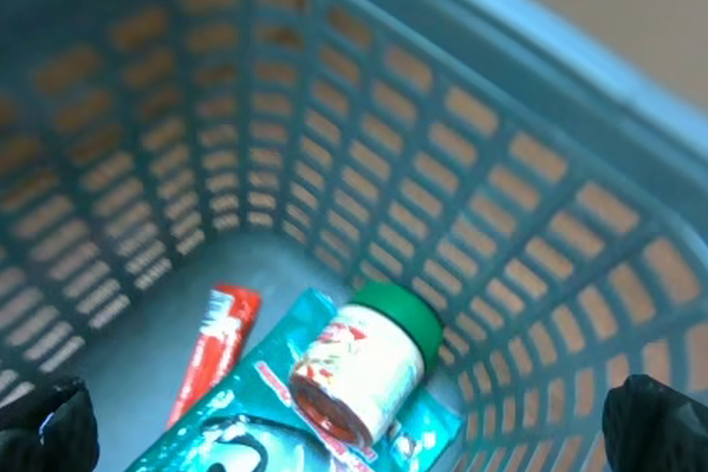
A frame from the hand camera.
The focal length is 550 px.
**From the camera's view, to which side is the gripper displaced from the red packet at column 232, row 301, left or right?**
Right.

**In which direction, right or left, would the grey slatted basket at column 198, row 76 travel across the frame if it were brought toward the middle?**
Right.

